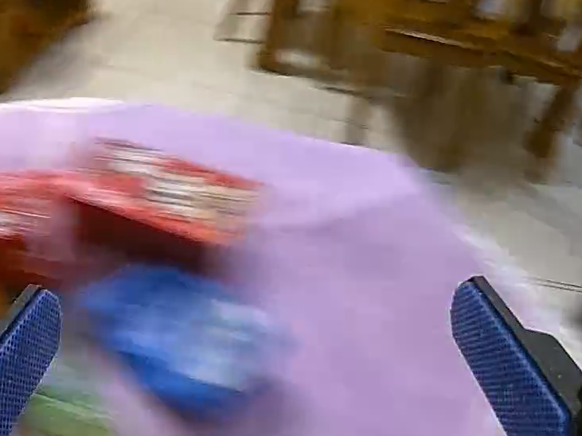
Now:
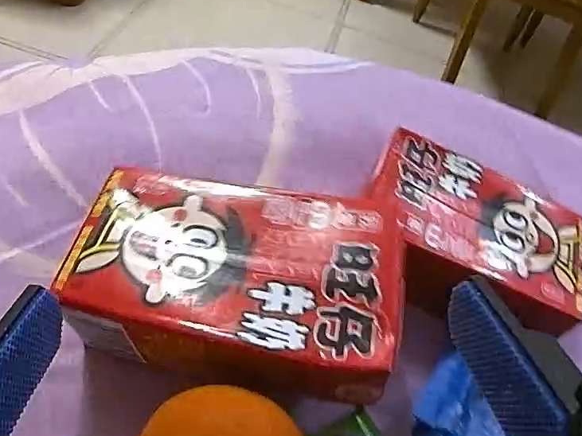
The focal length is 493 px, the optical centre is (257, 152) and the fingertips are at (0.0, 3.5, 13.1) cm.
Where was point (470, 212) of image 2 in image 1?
[140, 182]
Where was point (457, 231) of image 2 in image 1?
[124, 193]
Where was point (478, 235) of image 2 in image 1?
[144, 196]
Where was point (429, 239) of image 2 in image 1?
[91, 195]
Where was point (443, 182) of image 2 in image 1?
[119, 166]
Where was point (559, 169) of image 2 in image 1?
[285, 163]
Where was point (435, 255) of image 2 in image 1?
[91, 206]
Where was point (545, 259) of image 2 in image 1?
[210, 210]
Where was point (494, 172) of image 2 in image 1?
[177, 159]
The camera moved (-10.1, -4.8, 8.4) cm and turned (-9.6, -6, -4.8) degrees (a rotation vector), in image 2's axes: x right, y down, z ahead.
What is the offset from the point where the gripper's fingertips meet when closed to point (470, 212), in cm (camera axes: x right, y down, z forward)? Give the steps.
Same point in image 1: (140, 182)
Lens distortion: too large to triangulate
Estimated depth ≈ 14.8 cm
Right of the camera ≈ 6.9 cm
Down from the camera ≈ 2.0 cm
From the fingertips = (right, down, depth) - fingertips = (6.9, 2.0, 14.8) - (0.0, 3.5, 13.1) = (6.9, -1.5, 1.7) cm
Would closing now pinch that exact spot? no
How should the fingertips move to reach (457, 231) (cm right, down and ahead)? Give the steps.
Same point in image 1: (124, 193)
Lens distortion: too large to triangulate
Estimated depth ≈ 14.2 cm
Right of the camera ≈ 6.2 cm
Down from the camera ≈ 2.5 cm
From the fingertips = (right, down, depth) - fingertips = (6.2, 2.5, 14.2) - (0.0, 3.5, 13.1) = (6.2, -1.0, 1.1) cm
Would closing now pinch that exact spot? no
